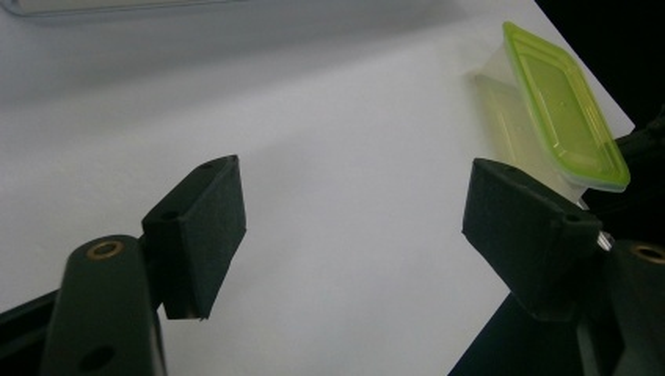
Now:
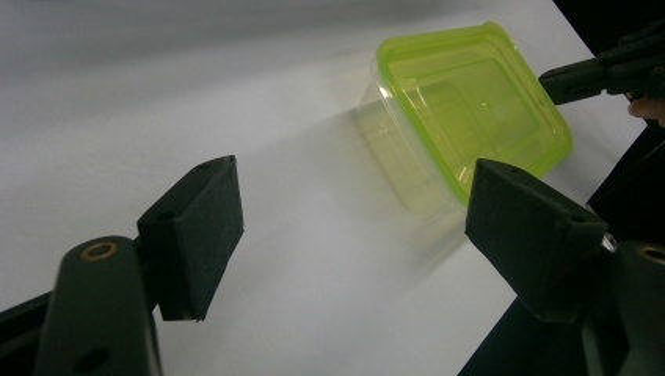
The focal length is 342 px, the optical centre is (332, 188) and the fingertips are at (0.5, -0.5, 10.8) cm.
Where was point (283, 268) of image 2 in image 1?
[286, 267]
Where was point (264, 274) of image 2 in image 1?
[268, 273]
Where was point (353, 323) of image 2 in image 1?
[353, 322]
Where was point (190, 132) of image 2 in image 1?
[195, 139]
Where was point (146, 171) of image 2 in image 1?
[151, 177]
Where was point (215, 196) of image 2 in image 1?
[218, 195]
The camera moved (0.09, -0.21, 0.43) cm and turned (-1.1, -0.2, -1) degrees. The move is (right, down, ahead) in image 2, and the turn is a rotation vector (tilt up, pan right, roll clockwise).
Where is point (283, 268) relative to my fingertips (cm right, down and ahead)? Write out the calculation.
Same point in image 1: (286, 267)
Lens distortion: small
With the camera's turn undone = (286, 267) rotated by (1.1, 0.2, 1) degrees = (286, 259)
Parallax in y = 259 - 268 = -9 px, too small to triangulate
Estimated depth ≈ 16.3 cm
Right of the camera = (x - centre x) * depth / focal length = (283 - 332) * 16.3 / 342 = -2.3 cm
Down from the camera = (y - centre y) * depth / focal length = (268 - 188) * 16.3 / 342 = 3.8 cm
Offset = (right, down, depth) - fingertips = (-2.3, 3.8, 16.3) - (0.5, -0.5, 10.8) = (-2.8, 4.3, 5.5) cm
Would the fingertips close on that exact spot? no
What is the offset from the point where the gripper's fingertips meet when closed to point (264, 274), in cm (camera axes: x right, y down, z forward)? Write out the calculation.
Same point in image 1: (268, 273)
Lens distortion: small
With the camera's turn undone = (268, 273) rotated by (1.1, 0.2, 1) degrees = (268, 265)
Parallax in y = 265 - 274 = -9 px, too small to triangulate
Estimated depth ≈ 15.7 cm
Right of the camera = (x - centre x) * depth / focal length = (264 - 332) * 15.7 / 342 = -3.1 cm
Down from the camera = (y - centre y) * depth / focal length = (274 - 188) * 15.7 / 342 = 3.9 cm
Offset = (right, down, depth) - fingertips = (-3.1, 3.9, 15.7) - (0.5, -0.5, 10.8) = (-3.6, 4.4, 4.9) cm
Would the fingertips close on that exact spot? no
